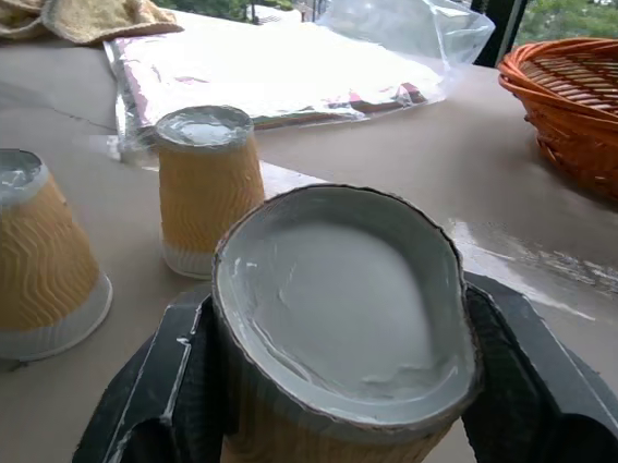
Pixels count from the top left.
From the camera's viewpoint, the farther of the spot at (x=428, y=40) and the spot at (x=604, y=128) is the spot at (x=428, y=40).
The camera is separated from the spot at (x=184, y=175) by 0.214 metres.
From where the picture was taken, the spot at (x=100, y=12) is about 0.566 metres away.
Seen from the camera, the spot at (x=545, y=364) lies at a depth of 0.063 metres.
The distance from the camera to the spot at (x=522, y=230) is 0.275 metres.
In camera coordinates, the spot at (x=68, y=77) has a depth of 0.461 metres.
The distance separating the spot at (x=545, y=364) and the spot at (x=100, y=12) is roughly 0.672 metres.
